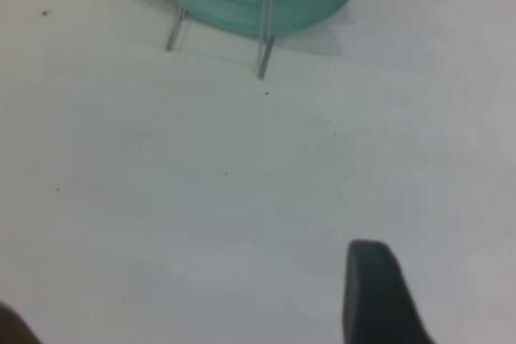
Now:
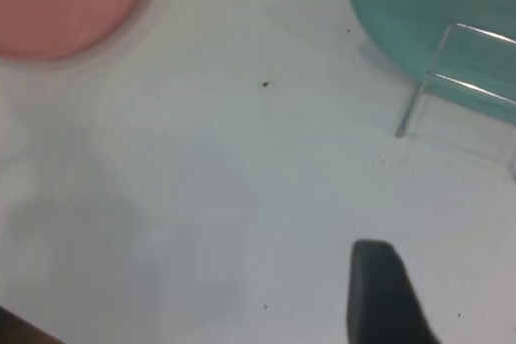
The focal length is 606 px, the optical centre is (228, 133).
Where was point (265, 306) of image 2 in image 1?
[59, 190]
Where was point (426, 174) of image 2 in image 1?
[192, 76]
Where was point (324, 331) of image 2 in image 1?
[116, 202]
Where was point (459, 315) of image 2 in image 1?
[226, 174]
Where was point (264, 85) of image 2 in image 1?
[44, 13]
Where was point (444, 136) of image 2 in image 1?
[203, 48]
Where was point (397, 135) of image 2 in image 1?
[167, 48]
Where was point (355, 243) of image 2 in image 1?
[138, 131]
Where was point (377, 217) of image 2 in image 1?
[155, 110]
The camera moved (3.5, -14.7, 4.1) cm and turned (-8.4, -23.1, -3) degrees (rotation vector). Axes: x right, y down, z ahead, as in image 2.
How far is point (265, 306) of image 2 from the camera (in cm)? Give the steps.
Match in image 1: (59, 190)
Lens distortion: small
With the camera's turn undone = (59, 190) rotated by (8.4, 23.1, 3) degrees = (308, 97)
Parallax in y = 97 − 306 = -209 px
Pixels from centre = 97 − 133 = -36 px
Depth = (focal length × move down − pixels from centre × move ahead) / parallax = (606 × (-14.7) − (-36) × 4.1) / (-209) = (-8908.2 − (-147.6)) / (-209) = -8760.6 / (-209) = 41.9 cm
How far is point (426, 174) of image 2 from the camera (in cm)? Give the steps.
Match in image 1: (192, 76)
Lens distortion: small
With the camera's turn undone = (192, 76) rotated by (8.4, 23.1, 3) degrees = (454, -18)
Parallax in y = -18 − 174 = -192 px
Pixels from centre = -18 − 133 = -151 px
Depth = (focal length × move down − pixels from centre × move ahead) / parallax = (606 × (-14.7) − (-151) × 4.1) / (-192) = (-8908.2 − (-619.1)) / (-192) = -8289.1 / (-192) = 43.2 cm
